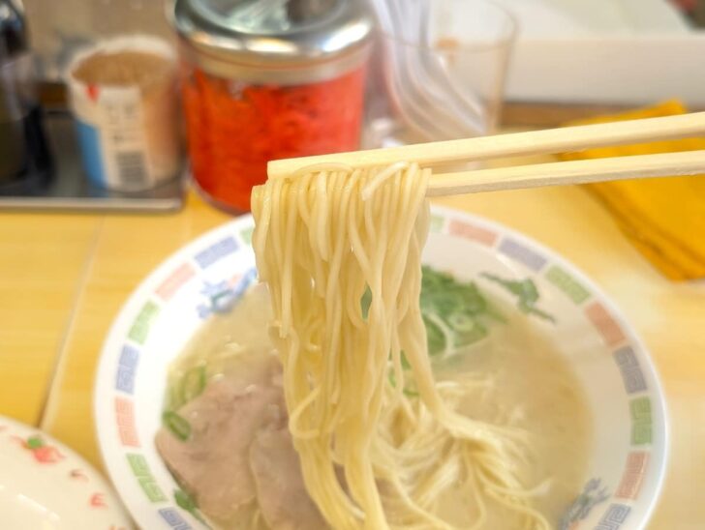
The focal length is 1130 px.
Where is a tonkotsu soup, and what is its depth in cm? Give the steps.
Position in the image: (465, 367)
Edge pixels: (163, 427), (584, 396)
Size in the image = sqrt((584 - 163)^2 + (427 - 396)^2) = 422 px
Physical size: about 16.8 cm
Depth = focal length * physical size / size in the image = 1130 * 16.8 / 422 = 45.0 cm
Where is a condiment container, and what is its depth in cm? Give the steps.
Position in the image: (128, 111)
Edge pixels: (120, 38), (134, 191)
Size in the image = sqrt((134 - 120)^2 + (191 - 38)^2) = 154 px
Physical size: about 7.4 cm
Depth = focal length * physical size / size in the image = 1130 * 7.4 / 154 = 54.3 cm
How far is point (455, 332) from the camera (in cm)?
49.2
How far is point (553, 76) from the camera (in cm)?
61.3
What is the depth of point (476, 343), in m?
0.489
